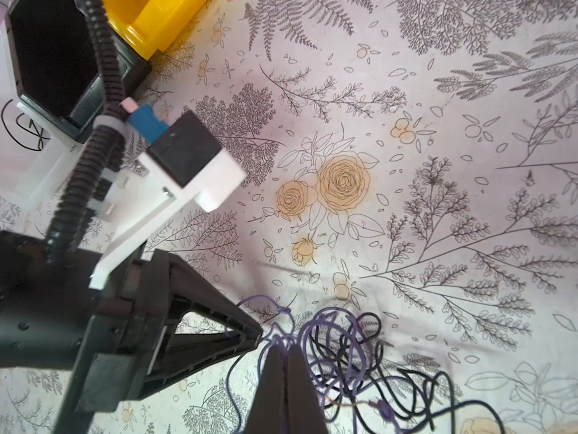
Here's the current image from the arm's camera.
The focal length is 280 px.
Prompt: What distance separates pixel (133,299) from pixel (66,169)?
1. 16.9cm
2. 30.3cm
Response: 2

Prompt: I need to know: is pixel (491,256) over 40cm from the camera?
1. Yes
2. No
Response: 2

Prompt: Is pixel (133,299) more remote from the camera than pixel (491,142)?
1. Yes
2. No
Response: 2

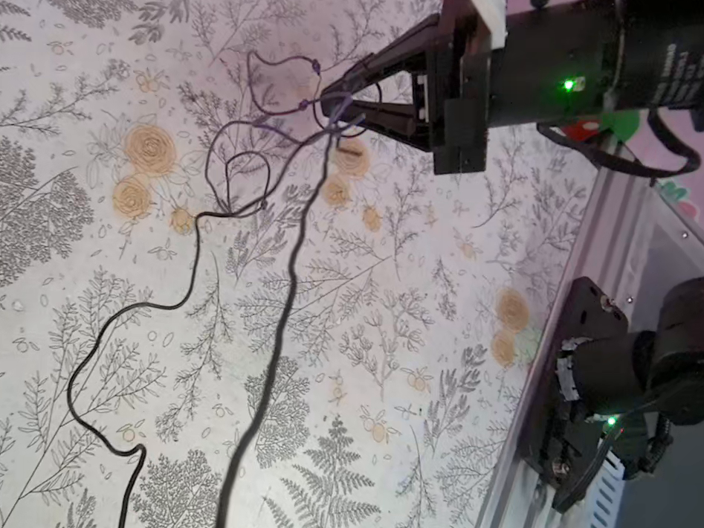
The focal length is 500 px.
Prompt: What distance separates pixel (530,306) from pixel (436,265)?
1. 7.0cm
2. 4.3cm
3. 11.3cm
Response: 3

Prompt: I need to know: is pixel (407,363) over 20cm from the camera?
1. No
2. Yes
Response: 2

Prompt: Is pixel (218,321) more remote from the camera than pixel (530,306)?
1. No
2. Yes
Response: 1

